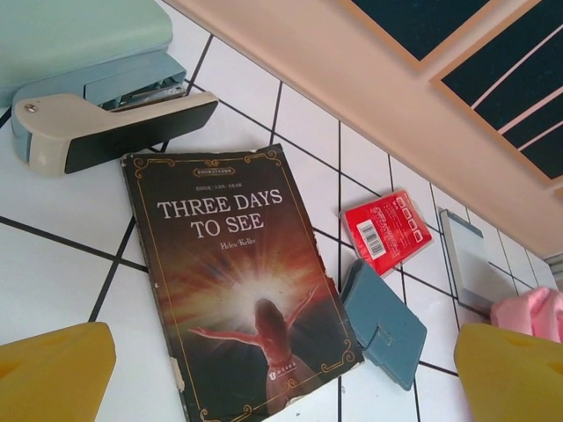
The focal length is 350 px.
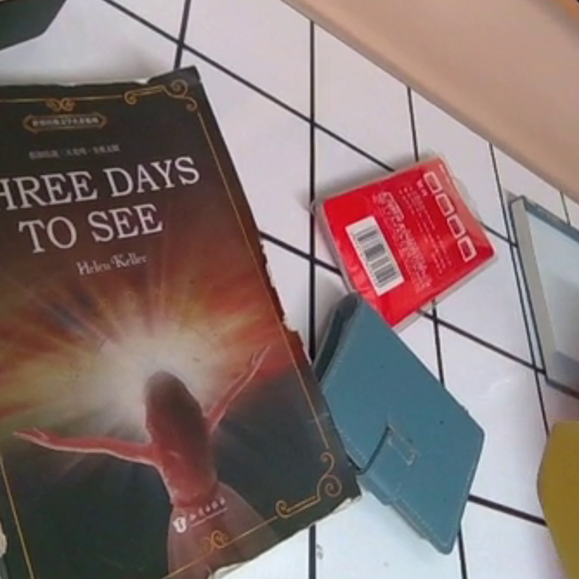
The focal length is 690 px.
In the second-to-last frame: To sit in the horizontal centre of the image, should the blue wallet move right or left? left
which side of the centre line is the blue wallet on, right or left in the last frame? right
